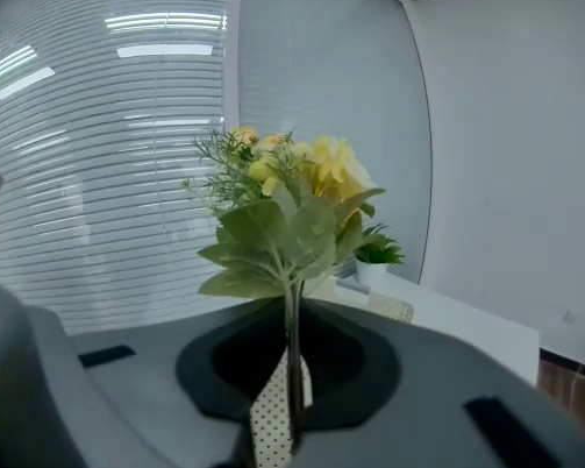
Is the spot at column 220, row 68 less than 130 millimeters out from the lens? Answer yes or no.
no
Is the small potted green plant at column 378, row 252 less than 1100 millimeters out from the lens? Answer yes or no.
yes
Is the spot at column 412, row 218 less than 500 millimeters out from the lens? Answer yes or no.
no
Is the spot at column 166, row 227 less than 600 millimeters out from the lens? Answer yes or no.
yes
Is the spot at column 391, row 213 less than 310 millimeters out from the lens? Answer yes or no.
no
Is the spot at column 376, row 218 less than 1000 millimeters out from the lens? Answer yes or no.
yes
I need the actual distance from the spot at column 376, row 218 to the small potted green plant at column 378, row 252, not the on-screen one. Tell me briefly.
205 millimeters or so.
